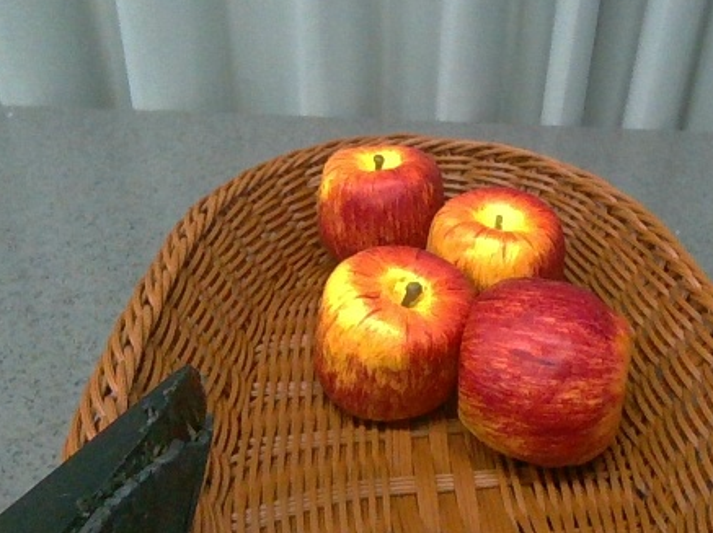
Let me know whether point (146, 352) is farther from the camera than 13 cm.
Yes.
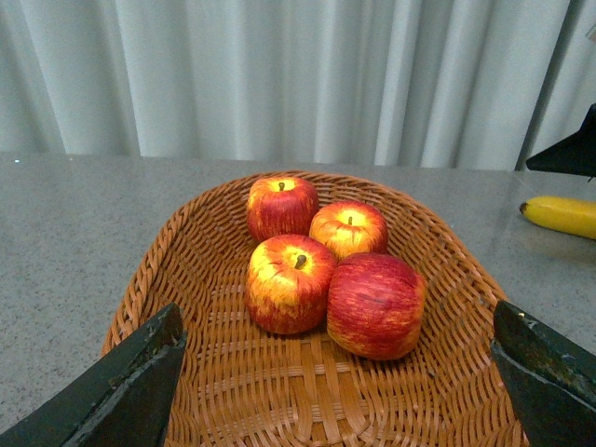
Let me know whether point (367, 213) is farther from the camera than 60 cm.
No.
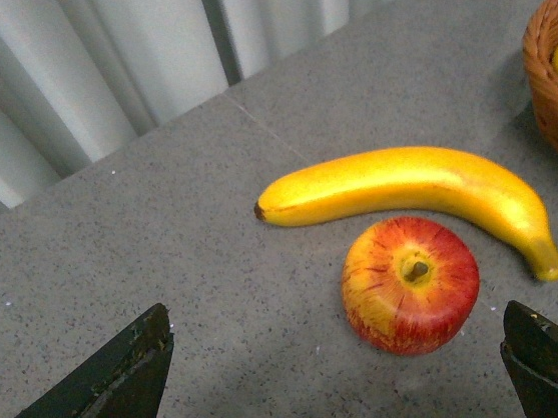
Let me know whether point (458, 354) is farther from the camera than 30 cm.
No.
